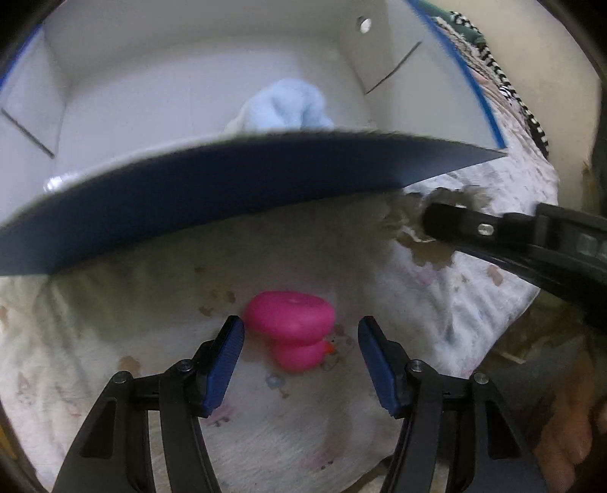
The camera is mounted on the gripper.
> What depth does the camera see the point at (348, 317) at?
0.147 m.
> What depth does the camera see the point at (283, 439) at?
0.112 m.
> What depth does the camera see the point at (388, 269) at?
0.165 m.
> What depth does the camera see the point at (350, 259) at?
0.161 m.
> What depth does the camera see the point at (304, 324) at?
0.111 m.
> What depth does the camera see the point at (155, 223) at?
0.099 m.
